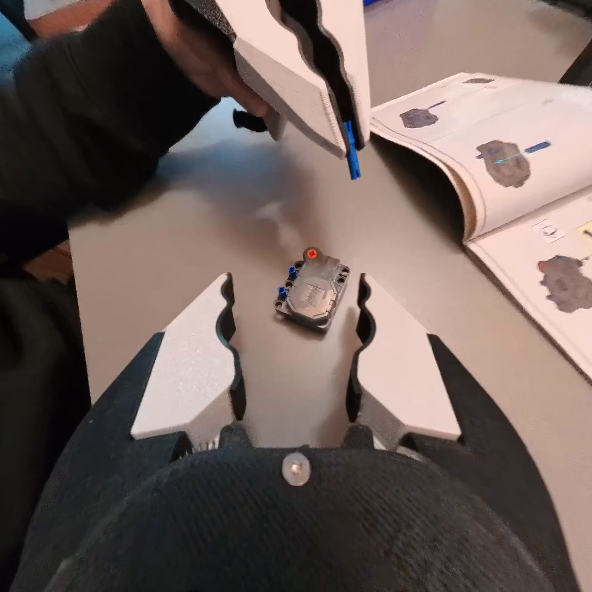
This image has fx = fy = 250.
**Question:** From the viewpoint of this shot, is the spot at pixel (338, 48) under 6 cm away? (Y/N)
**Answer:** N.

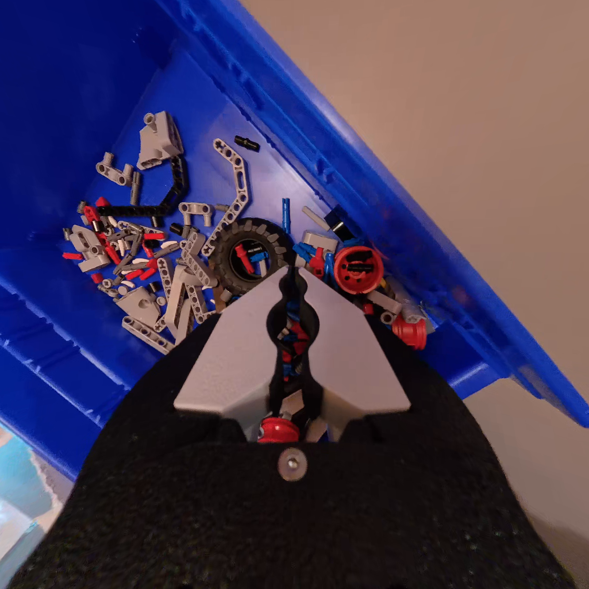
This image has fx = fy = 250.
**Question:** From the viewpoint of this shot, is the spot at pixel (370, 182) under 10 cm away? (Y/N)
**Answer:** Y.

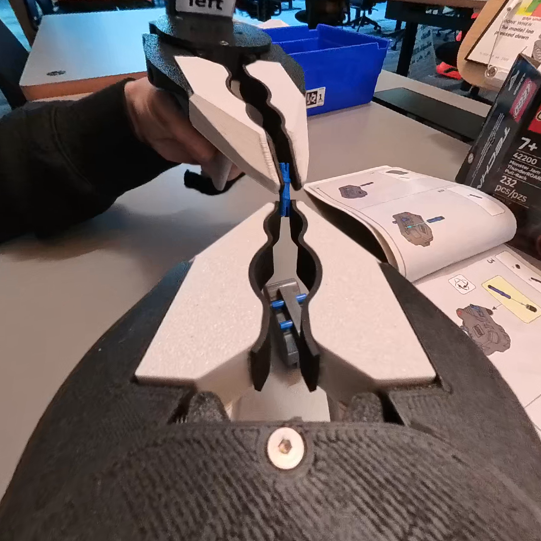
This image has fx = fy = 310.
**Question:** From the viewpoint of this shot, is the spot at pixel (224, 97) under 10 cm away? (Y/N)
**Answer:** N.

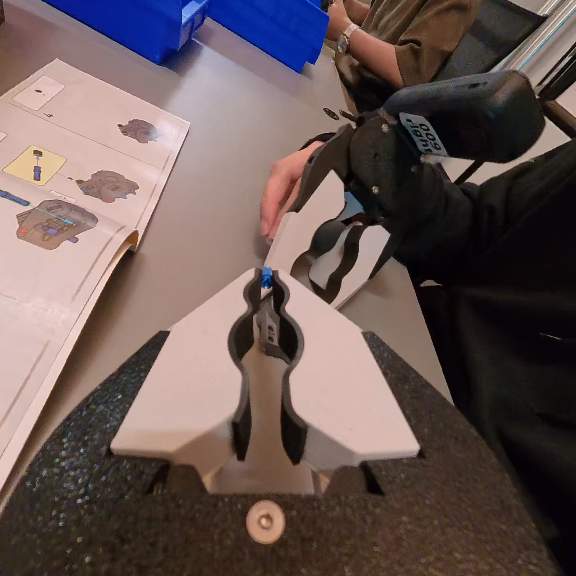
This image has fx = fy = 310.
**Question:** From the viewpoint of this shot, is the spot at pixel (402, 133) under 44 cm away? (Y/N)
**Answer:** Y.

